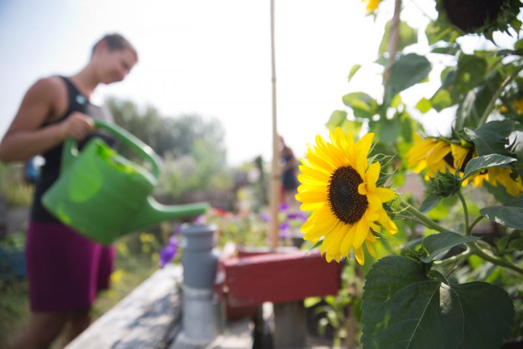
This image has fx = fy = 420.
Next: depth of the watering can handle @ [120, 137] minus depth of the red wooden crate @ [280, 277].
approx. 42 cm

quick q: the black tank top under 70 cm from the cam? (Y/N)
N

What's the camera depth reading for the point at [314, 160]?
approx. 74 cm

